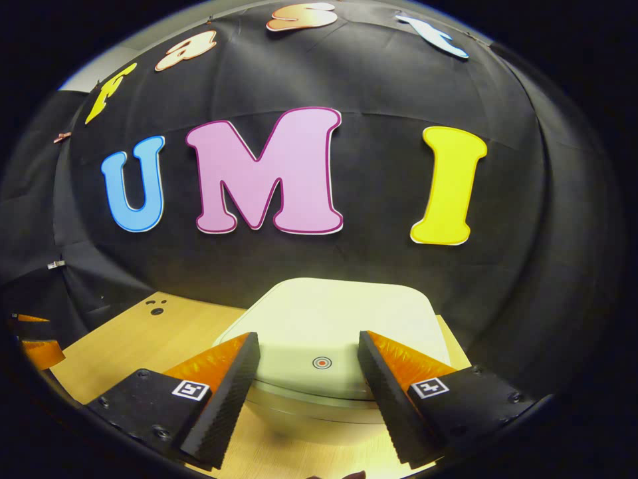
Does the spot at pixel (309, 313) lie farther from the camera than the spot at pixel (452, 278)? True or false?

False.

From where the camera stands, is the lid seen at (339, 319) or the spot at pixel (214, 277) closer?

Closer: the lid seen at (339, 319)

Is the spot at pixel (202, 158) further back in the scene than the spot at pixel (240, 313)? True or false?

False.

